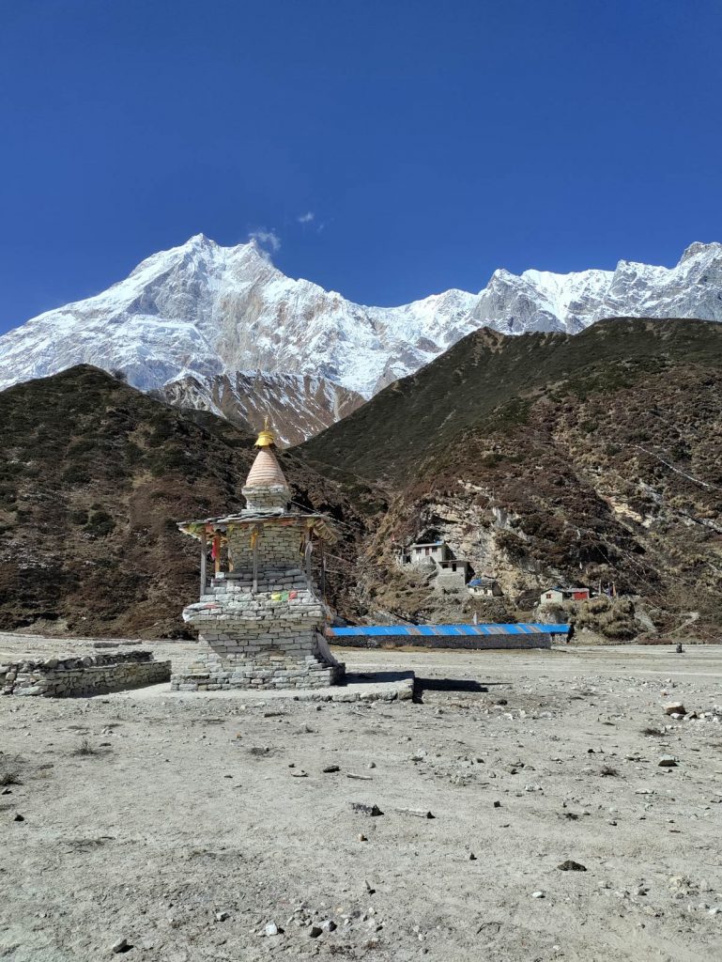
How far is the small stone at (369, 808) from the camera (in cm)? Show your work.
Opposite edges: (351, 807), (384, 813)
Real size: about 34.5 cm
Size in the image = sqrt((384 - 351)^2 + (813 - 807)^2) = 34 px
Focal length: about 620 px
Depth = focal length * real size / size in the image = 620 * 34.5 / 34 = 629.1 cm
